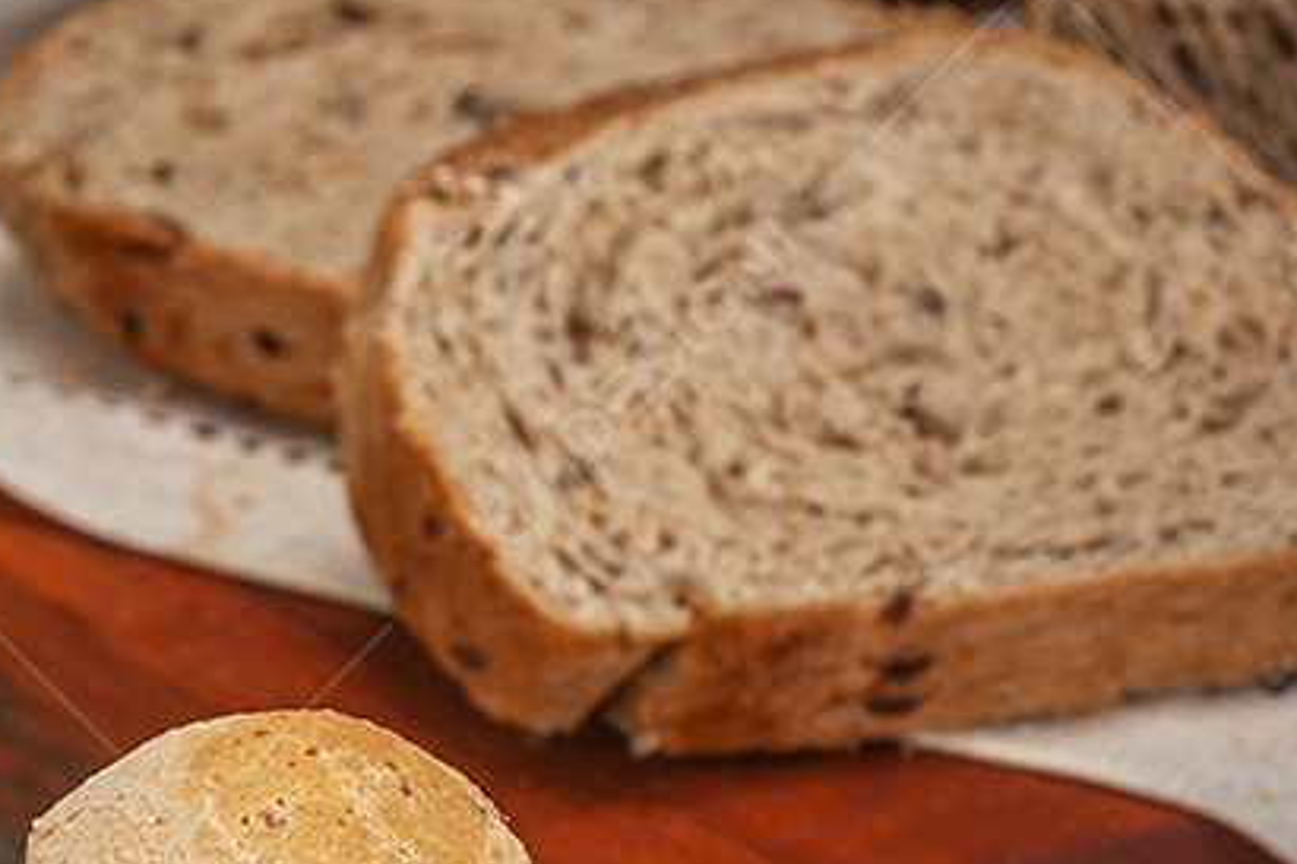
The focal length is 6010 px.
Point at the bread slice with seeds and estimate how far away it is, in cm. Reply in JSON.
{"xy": [849, 403], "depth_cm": 68.3}
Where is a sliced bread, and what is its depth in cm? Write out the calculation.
Position in the image: (324, 115)
Edges: (14, 232), (868, 1)
Apparent span = sqrt((868 - 14)**2 + (232 - 1)**2) = 885 px
True span ~ 11.1 cm
Depth = focal length * true span / apparent span = 6010 * 11.1 / 885 = 75.4 cm
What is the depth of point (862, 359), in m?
0.688
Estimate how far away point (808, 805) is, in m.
0.643
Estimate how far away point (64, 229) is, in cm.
72.4
